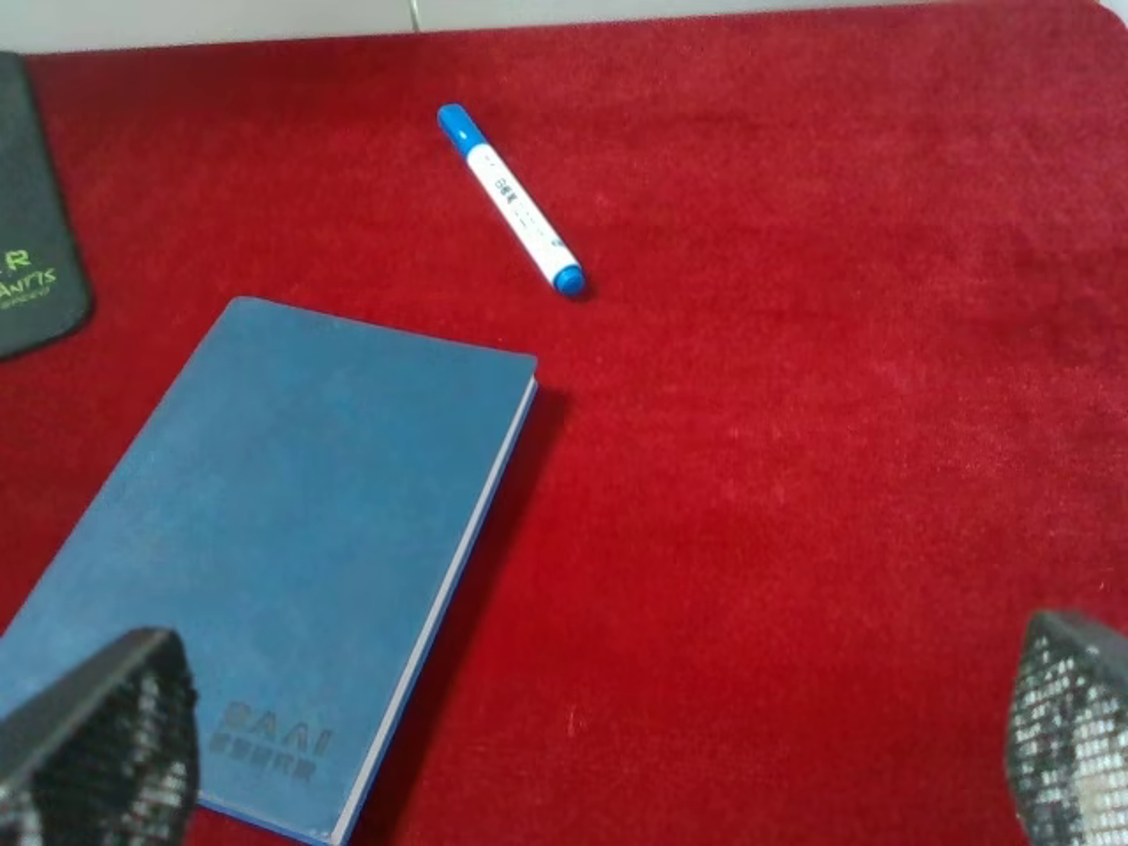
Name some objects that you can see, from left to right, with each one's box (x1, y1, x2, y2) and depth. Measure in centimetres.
blue notebook: [0, 298, 536, 844]; 43.1 cm
blue and white marker: [439, 104, 585, 296]; 50.4 cm

